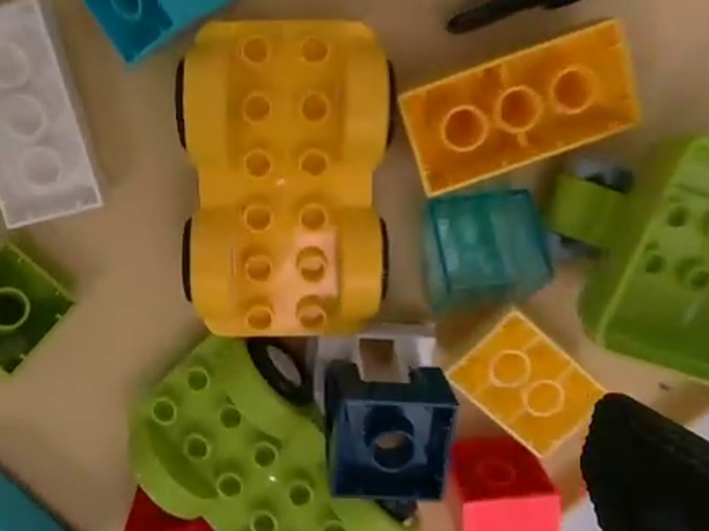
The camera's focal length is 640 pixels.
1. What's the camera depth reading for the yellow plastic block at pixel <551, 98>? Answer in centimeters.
18.5 centimetres
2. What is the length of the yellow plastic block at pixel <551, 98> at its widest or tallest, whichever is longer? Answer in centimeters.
6.5 centimetres
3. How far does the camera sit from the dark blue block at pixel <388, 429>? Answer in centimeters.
17.7 centimetres
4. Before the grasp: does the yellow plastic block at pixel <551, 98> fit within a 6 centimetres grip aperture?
yes
